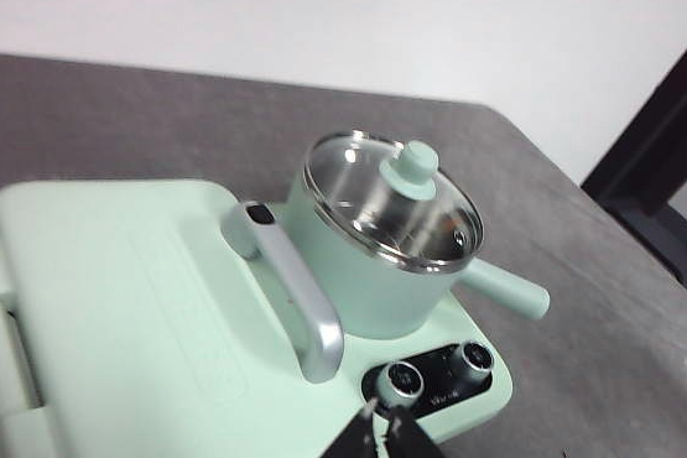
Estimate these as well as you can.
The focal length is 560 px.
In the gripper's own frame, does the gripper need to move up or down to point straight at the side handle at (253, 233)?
down

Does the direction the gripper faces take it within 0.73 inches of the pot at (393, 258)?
nope

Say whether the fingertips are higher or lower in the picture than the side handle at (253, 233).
lower

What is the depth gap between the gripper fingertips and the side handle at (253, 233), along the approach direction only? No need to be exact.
~10 inches

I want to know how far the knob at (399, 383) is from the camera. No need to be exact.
~16 inches

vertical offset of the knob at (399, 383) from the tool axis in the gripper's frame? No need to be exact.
5 inches down

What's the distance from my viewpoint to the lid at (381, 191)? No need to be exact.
~18 inches

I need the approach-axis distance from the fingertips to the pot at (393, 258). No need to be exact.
~10 inches

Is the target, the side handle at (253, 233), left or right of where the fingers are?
left

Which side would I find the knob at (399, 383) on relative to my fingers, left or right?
right

